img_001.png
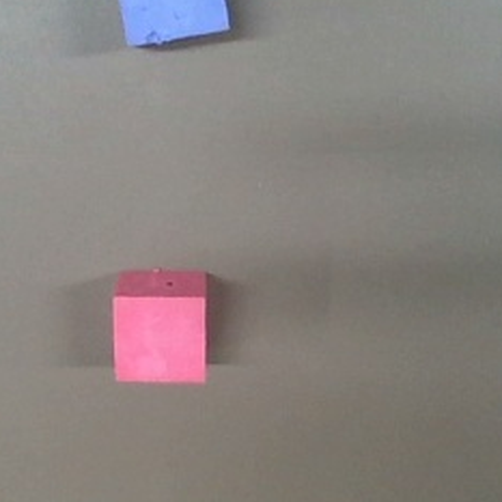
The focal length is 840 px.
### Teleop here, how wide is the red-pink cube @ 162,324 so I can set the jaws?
About 2.4 inches

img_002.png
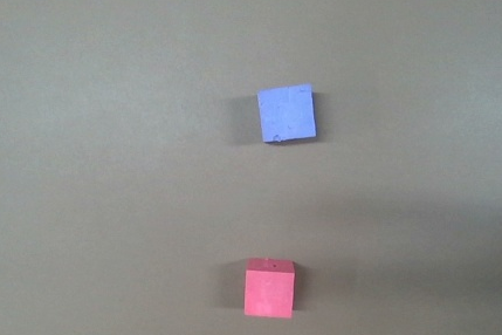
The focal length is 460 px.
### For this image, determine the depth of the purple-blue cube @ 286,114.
About 20.6 inches

